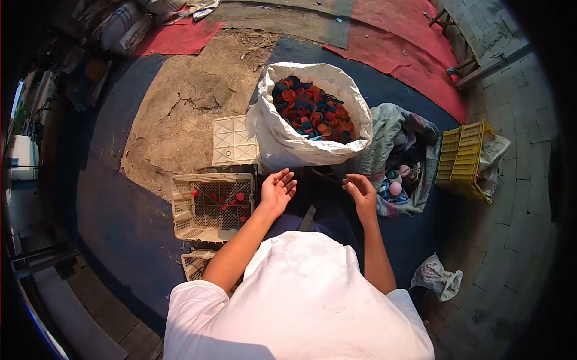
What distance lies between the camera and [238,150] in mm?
1149

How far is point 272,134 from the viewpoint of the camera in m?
0.56

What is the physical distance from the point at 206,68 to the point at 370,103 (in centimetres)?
163.2

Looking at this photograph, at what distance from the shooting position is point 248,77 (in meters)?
1.45

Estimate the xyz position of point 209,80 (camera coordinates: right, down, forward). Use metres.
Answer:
(-0.706, -0.974, 1.483)

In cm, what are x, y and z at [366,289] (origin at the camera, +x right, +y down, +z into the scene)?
(13.4, 17.3, 23.4)

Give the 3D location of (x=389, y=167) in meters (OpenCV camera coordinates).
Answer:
(0.524, -0.069, 0.792)

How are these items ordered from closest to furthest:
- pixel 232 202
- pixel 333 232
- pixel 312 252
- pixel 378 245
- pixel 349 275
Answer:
pixel 349 275 → pixel 312 252 → pixel 378 245 → pixel 333 232 → pixel 232 202

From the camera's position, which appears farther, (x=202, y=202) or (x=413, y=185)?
(x=202, y=202)

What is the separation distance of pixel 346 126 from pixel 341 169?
0.29 meters

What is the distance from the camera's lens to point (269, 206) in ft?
1.59

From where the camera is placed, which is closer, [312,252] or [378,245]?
[312,252]

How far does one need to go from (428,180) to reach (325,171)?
1.924ft

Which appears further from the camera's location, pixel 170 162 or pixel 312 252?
pixel 170 162

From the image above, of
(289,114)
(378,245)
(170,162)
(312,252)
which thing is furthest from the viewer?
(170,162)

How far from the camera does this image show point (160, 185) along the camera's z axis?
1543 mm

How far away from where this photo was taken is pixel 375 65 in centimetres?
146.7

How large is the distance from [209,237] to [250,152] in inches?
22.53

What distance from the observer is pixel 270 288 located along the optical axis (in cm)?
23.7

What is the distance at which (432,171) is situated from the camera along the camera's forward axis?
0.70m

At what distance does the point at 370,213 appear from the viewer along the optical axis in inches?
16.73

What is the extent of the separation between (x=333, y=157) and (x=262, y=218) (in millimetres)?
281

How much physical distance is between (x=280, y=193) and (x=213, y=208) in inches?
25.26
